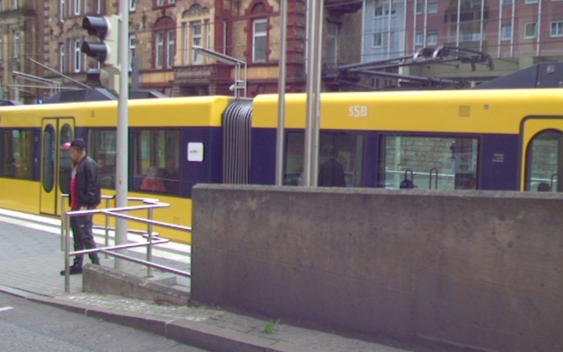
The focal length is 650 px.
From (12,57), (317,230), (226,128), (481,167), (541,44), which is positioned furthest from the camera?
(12,57)

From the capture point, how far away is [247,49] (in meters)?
34.0

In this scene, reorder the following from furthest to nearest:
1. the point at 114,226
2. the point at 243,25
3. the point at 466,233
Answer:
the point at 243,25 > the point at 114,226 > the point at 466,233

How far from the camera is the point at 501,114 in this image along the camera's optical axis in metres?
7.27

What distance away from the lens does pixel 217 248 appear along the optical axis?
36.6 feet

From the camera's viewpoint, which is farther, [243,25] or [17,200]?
[243,25]

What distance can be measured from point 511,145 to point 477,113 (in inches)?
20.5

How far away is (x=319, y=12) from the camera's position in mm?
5655

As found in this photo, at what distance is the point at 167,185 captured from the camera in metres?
11.4

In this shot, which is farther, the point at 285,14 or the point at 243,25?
the point at 243,25

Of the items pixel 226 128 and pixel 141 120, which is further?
pixel 141 120

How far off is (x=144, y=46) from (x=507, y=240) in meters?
38.7

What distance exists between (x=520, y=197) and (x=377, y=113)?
4.79 meters

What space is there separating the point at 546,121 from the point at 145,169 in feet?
32.8

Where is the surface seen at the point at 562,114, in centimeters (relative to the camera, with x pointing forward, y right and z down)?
(677, 299, -64)

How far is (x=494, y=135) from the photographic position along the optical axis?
7.39m

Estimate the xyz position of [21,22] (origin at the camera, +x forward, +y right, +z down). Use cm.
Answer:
(5113, -2006, -1156)

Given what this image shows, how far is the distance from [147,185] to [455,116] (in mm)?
6826

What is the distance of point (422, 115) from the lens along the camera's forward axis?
26.2ft

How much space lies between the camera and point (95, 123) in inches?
519

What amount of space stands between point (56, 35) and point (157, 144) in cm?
3596

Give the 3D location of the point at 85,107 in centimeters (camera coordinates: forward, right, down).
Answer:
(1348, -399, -136)

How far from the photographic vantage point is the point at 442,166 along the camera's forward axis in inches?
417
